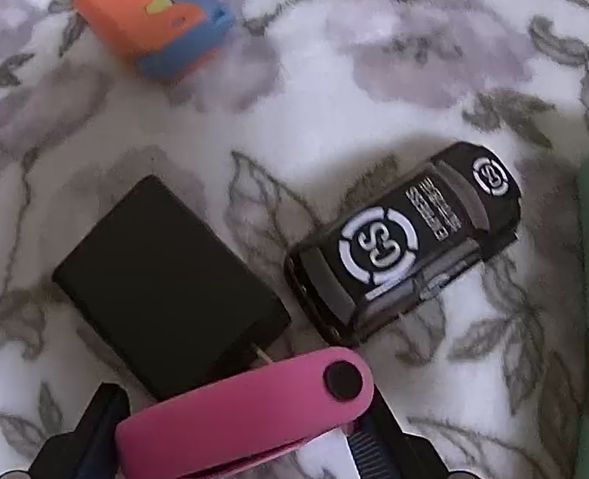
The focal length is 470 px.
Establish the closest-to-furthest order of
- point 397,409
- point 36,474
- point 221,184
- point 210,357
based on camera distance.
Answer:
point 36,474 → point 210,357 → point 397,409 → point 221,184

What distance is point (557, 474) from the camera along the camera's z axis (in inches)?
4.41

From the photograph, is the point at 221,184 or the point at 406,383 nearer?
the point at 406,383

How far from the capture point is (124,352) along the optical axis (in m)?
0.102

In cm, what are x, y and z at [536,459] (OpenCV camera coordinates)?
(7.5, 6.3, 11.4)

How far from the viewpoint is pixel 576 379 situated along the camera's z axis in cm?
12.0

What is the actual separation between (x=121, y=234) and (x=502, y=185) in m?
0.106

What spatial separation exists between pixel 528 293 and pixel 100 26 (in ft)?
0.582

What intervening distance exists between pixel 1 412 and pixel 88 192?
87 mm

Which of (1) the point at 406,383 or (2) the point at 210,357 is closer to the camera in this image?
(2) the point at 210,357

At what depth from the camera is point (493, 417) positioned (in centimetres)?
12.0

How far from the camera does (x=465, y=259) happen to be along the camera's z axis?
4.51 inches

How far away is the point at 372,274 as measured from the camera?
10.8cm

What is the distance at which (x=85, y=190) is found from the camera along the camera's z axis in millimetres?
153

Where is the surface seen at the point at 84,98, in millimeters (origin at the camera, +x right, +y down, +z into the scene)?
(-82, -58, 165)

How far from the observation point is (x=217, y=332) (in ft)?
0.337

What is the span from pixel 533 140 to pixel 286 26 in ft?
0.321

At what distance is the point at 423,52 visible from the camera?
0.154 m

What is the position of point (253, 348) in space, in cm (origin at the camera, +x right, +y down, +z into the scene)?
(-0.9, 2.6, 10.8)

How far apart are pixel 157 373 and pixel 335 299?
4.5cm

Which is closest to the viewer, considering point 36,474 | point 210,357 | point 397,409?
point 36,474

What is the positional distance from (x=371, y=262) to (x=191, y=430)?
5.6 centimetres

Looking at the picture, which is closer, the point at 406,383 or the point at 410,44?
the point at 406,383
